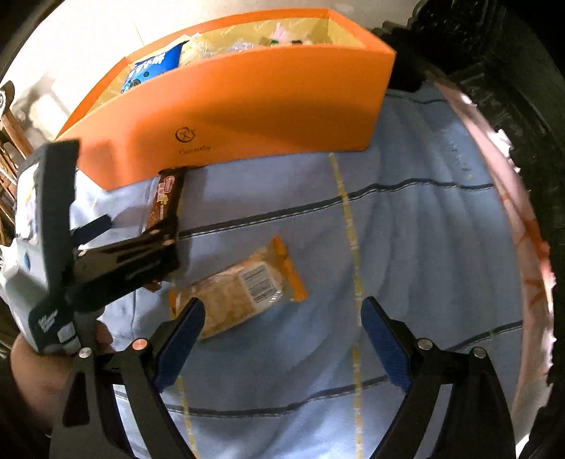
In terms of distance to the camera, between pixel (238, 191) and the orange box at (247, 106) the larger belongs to pixel (238, 191).
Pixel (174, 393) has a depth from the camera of 13.5 cm.
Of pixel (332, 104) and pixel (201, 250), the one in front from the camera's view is pixel (332, 104).
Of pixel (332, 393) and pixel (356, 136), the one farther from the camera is pixel (356, 136).
